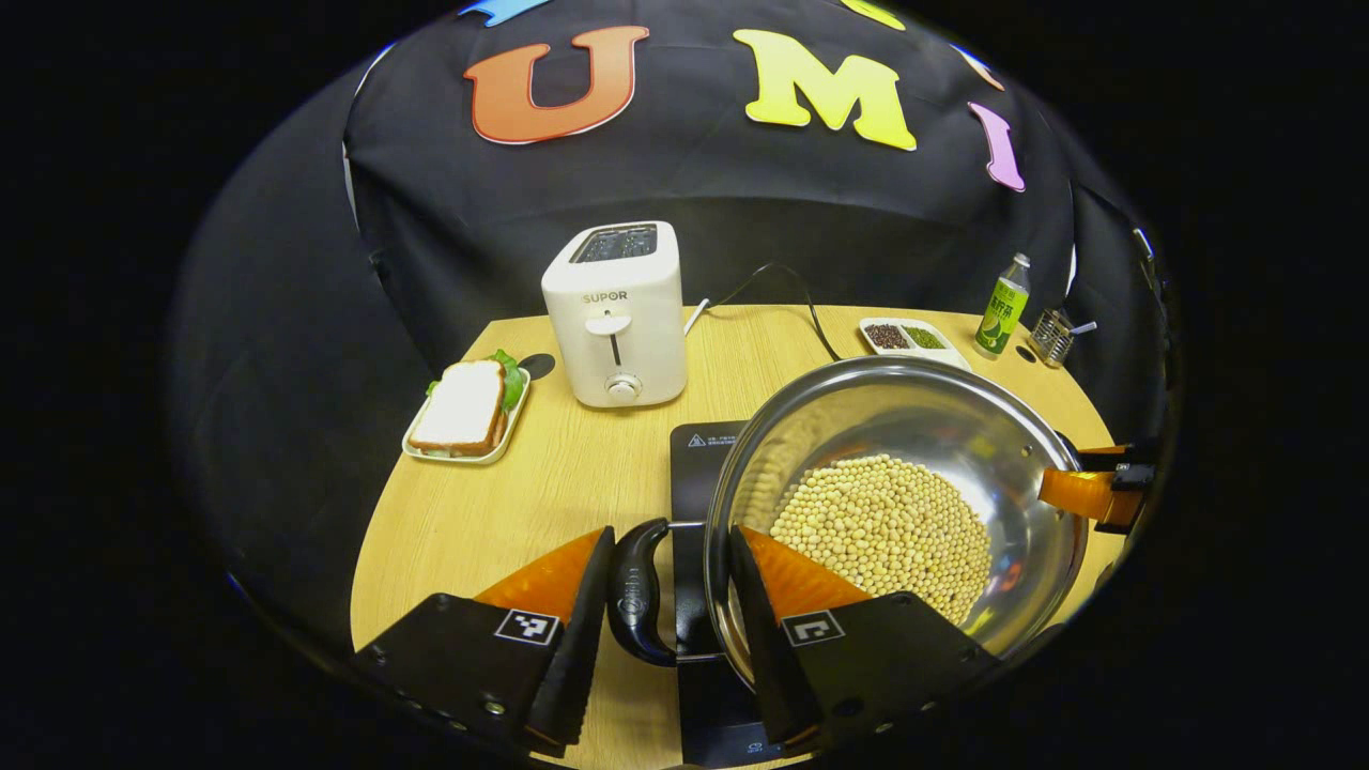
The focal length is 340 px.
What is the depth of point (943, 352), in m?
0.374
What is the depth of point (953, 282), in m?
0.527
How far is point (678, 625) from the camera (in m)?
0.145
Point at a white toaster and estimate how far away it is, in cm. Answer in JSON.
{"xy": [611, 279], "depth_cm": 23.4}
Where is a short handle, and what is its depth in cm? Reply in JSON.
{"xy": [634, 584], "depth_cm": 10.9}
